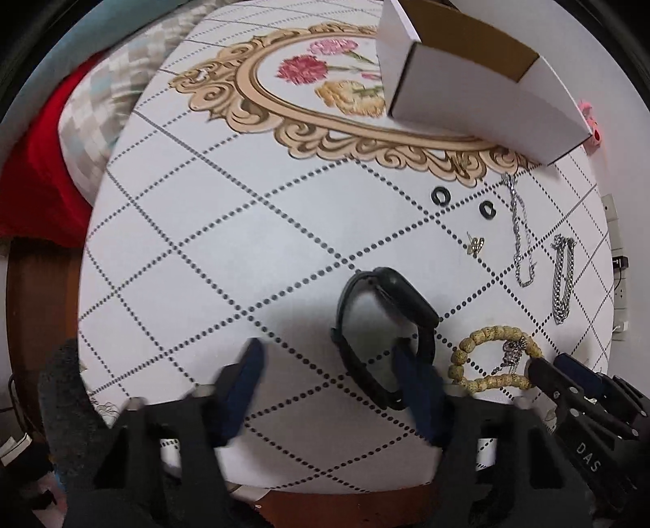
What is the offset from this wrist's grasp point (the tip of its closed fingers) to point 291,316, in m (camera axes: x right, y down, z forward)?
(-0.019, -0.013, 0.003)

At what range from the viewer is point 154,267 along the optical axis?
0.436 ft

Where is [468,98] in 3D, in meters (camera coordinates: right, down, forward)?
(0.094, -0.119, 0.116)

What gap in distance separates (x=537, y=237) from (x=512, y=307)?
0.066 m

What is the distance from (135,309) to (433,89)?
0.242 m

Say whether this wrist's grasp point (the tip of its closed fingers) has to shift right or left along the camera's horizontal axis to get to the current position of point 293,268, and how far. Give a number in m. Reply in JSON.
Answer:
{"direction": "left", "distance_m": 0.019}

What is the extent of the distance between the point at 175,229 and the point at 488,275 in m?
0.206

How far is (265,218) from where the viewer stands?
0.139 metres

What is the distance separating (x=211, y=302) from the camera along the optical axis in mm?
132

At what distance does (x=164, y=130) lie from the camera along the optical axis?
0.474 ft

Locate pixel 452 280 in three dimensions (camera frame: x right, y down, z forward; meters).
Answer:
(0.076, 0.003, 0.139)

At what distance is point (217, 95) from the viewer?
15.0 cm

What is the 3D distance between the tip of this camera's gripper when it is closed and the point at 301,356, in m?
0.018

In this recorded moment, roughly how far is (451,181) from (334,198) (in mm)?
83

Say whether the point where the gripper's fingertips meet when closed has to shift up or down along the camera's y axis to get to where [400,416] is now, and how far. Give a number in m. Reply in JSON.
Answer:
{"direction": "down", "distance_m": 0.050}

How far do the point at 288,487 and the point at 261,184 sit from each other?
198mm

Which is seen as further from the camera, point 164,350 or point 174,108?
point 174,108

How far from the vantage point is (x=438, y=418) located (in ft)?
0.223

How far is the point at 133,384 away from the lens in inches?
4.84

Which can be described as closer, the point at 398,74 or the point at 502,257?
the point at 398,74

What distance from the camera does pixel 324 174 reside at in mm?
143

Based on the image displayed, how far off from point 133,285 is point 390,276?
161 mm

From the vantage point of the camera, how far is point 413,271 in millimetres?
139

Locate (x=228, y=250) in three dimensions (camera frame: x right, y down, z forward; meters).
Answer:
(-0.057, -0.015, 0.136)

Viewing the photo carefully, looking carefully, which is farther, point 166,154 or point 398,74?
point 166,154
